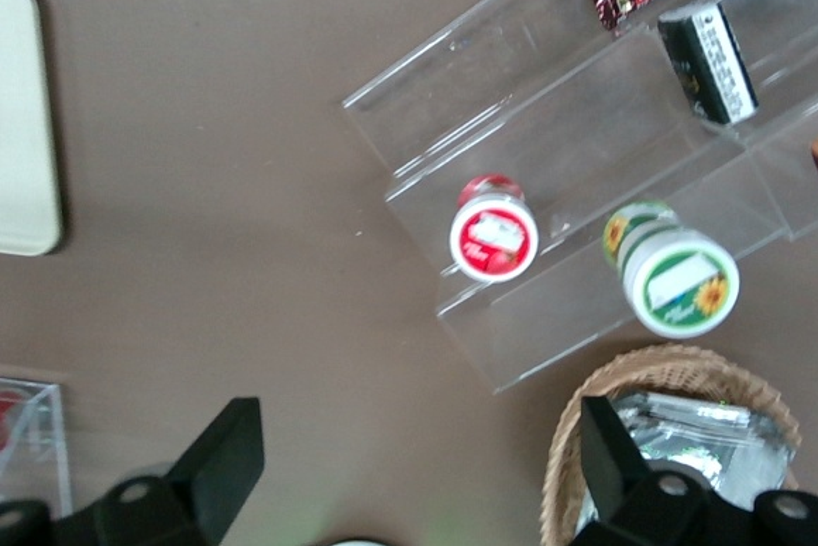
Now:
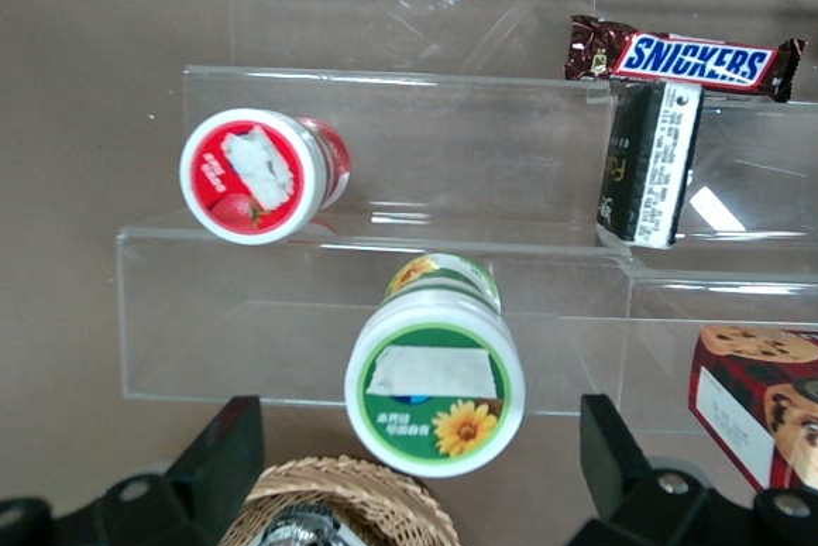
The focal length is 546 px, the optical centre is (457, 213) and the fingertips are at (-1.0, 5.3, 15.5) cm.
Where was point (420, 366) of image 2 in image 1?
[671, 281]
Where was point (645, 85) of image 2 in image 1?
[677, 23]
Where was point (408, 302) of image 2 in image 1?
[640, 256]
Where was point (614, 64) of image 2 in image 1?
out of view
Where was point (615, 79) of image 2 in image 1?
[644, 9]
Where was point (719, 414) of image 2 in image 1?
out of view
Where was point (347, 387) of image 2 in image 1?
[641, 313]
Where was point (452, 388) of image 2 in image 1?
[693, 281]
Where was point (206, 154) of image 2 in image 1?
[465, 244]
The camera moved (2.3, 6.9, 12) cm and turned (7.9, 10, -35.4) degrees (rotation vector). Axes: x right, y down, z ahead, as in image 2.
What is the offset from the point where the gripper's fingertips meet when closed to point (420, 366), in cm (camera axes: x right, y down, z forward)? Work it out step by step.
Match in image 1: (671, 281)
Lens distortion: small
Corrected for the turn = (671, 281) rotated by (-7.9, -10, 35.4) degrees = (479, 435)
Shift in y = 435 - 366 = 69 px
Pixels from centre = 435 - 213 = 222 px
Depth = (focal length * move down - pixels from centre * move ahead) / shift = (546 * 6.9 - 222 * 12) / 69 = (3767.4 - 2664) / 69 = 1103.4 / 69 = 16.0 cm
Right of the camera = (x - centre x) * depth / focal length = (420 - 457) * 16.0 / 546 = -1.1 cm
Down from the camera = (y - centre y) * depth / focal length = (366 - 213) * 16.0 / 546 = 4.5 cm
From the fingertips = (right, down, depth) - fingertips = (-1.1, 4.5, 16.0) - (-1.0, 5.3, 15.5) = (-0.1, -0.8, 0.5) cm
Between the fingers? maybe
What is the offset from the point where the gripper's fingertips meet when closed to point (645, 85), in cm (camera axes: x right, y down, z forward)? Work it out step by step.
Match in image 1: (677, 23)
Lens distortion: small
Corrected for the turn = (677, 23) rotated by (-7.9, -10, 35.4) degrees = (615, 229)
Shift in y = 229 - 85 = 144 px
Pixels from centre = 229 - 213 = 16 px
Depth = (focal length * move down - pixels from centre * move ahead) / shift = (546 * 6.9 - 16 * 12) / 144 = (3767.4 - 192) / 144 = 3575.4 / 144 = 24.8 cm
Right of the camera = (x - centre x) * depth / focal length = (645 - 457) * 24.8 / 546 = 8.5 cm
Down from the camera = (y - centre y) * depth / focal length = (85 - 213) * 24.8 / 546 = -5.8 cm
From the fingertips = (right, down, depth) - fingertips = (8.5, -5.8, 24.8) - (-1.0, 5.3, 15.5) = (9.5, -11.1, 9.3) cm
Between the fingers? no
